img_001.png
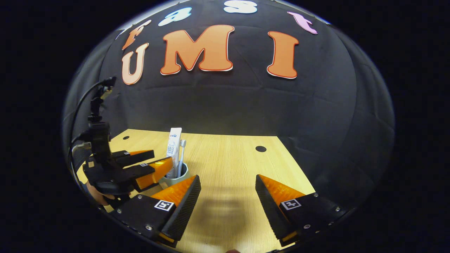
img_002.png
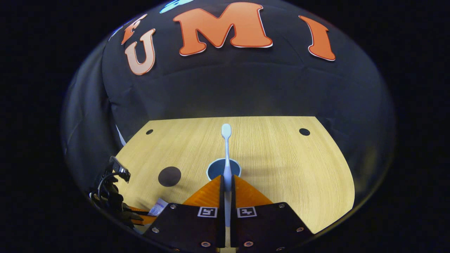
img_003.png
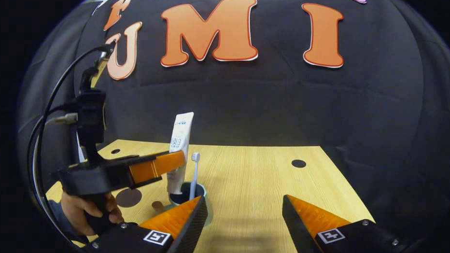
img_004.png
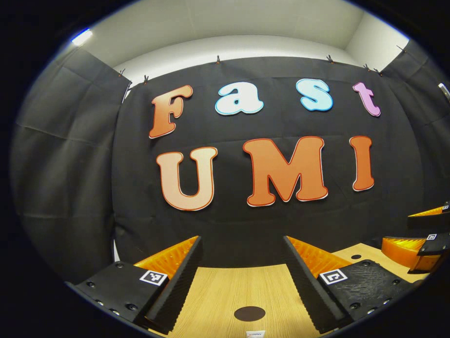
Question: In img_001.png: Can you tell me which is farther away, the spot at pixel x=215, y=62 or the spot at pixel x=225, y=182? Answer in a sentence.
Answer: That's the spot at pixel x=215, y=62.

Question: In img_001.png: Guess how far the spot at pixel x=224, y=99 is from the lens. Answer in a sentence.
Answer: The camera is 0.501 m from the spot at pixel x=224, y=99.

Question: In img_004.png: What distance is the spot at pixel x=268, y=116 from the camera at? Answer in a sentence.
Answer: Its depth is about 0.721 m.

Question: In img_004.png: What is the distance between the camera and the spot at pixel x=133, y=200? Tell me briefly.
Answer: Close to 0.828 m.

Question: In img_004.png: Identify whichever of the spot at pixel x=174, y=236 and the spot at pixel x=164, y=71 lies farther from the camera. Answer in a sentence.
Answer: The spot at pixel x=164, y=71 is further.

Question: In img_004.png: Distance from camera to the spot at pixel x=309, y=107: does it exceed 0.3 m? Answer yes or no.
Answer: Yes.

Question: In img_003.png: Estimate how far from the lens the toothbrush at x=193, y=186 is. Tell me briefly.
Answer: 0.278 m, roughly.

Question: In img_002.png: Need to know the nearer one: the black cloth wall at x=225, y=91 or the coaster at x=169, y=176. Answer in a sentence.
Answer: It's the coaster.

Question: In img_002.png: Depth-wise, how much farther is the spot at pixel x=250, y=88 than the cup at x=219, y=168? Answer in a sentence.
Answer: It's 0.176 m farther away.

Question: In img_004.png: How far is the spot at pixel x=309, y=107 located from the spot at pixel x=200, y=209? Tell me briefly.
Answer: Looks like 0.815 m.

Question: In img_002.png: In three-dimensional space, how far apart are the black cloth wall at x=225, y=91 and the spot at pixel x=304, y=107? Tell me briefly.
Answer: Roughly 0.378 m in a straight line.

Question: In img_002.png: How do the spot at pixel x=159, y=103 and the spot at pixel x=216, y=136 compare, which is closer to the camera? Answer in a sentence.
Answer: The spot at pixel x=216, y=136 is nearer the lens.

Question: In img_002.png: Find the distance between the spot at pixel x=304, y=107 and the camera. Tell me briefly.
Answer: Looks like 0.430 m.

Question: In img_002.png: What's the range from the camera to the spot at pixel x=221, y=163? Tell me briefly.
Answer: About 0.247 m from the camera.

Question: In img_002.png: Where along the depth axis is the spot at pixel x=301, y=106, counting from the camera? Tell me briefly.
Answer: 0.430 m.

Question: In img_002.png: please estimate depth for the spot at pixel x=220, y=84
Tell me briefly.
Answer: Estimated at 0.429 m.

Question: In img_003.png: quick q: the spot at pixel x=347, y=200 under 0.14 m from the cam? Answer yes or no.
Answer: No.

